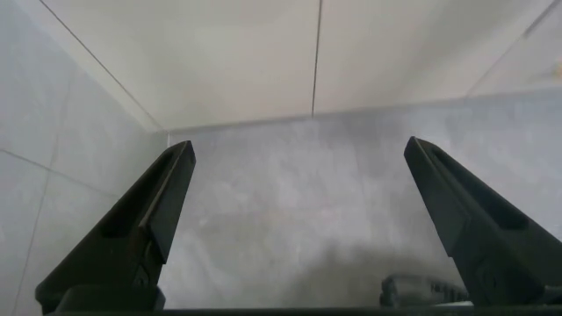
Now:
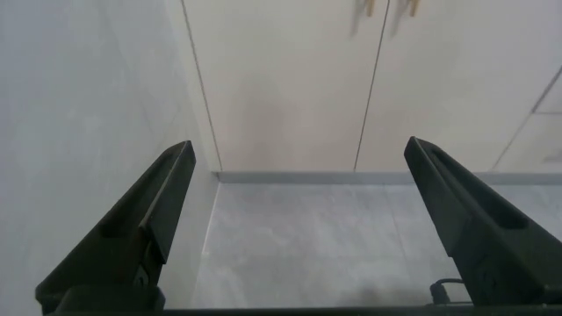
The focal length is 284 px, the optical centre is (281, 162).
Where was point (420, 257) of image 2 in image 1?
[381, 197]
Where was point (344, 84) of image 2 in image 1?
[281, 30]
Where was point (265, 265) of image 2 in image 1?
[228, 223]
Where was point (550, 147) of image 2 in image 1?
[537, 66]
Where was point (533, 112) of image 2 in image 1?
[526, 34]
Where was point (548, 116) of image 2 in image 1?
[544, 34]
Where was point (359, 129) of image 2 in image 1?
[310, 75]
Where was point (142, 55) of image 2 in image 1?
out of view
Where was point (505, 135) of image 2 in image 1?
[487, 60]
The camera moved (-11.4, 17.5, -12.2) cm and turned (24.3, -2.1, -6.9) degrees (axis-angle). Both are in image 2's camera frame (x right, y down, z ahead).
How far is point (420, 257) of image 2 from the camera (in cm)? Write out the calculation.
Match in image 1: (381, 197)
Lens distortion: small
With the camera's turn undone = (381, 197) rotated by (-24.3, 2.1, 6.9) degrees = (398, 352)
Shift in y = 352 − 257 = 95 px
Pixels from centre = 352 − 162 = 190 px
Depth = (focal length × move down − pixels from centre × move ahead) ÷ shift = (284 × 17.5 − 190 × (-12.2)) ÷ 95 = (4970 − (-2318)) ÷ 95 = 7288 ÷ 95 = 76.7 cm
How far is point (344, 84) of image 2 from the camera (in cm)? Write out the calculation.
Match in image 1: (281, 30)
Lens distortion: small
With the camera's turn undone = (281, 30) rotated by (-24.3, 2.1, 6.9) degrees = (299, 160)
Shift in y = 160 − 84 = 76 px
Pixels from centre = 160 − 162 = -2 px
Depth = (focal length × move down − pixels from centre × move ahead) ÷ shift = (284 × 17.5 − (-2) × (-12.2)) ÷ 76 = (4970 − 24.4) ÷ 76 = 4945.6 ÷ 76 = 65.1 cm
